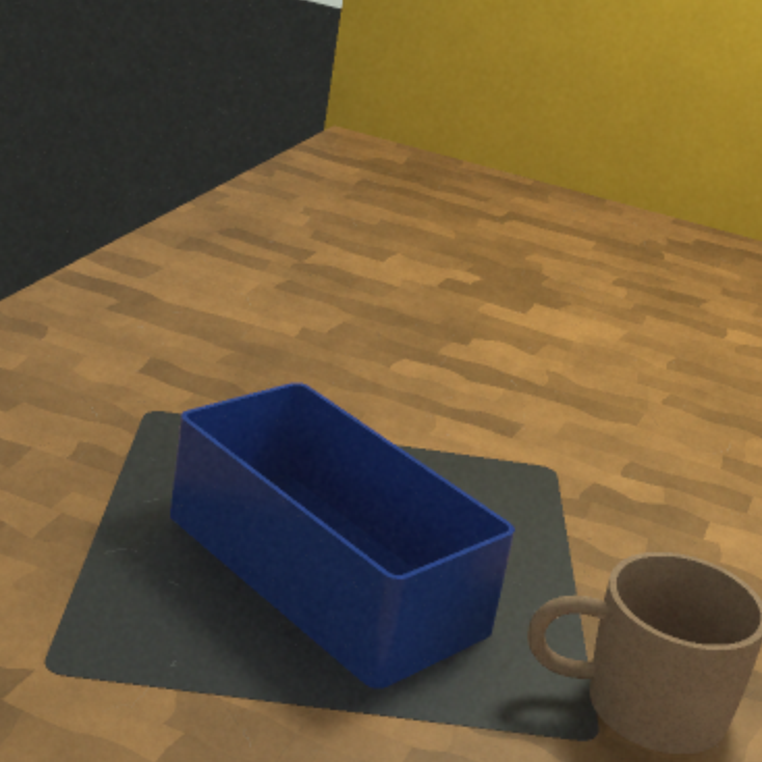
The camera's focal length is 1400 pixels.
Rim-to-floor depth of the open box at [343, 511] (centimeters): 6.9 cm
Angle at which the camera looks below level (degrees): 27 deg
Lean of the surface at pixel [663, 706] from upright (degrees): 4 deg
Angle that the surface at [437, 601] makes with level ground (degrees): 90 deg
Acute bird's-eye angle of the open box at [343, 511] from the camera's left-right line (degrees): 48 deg
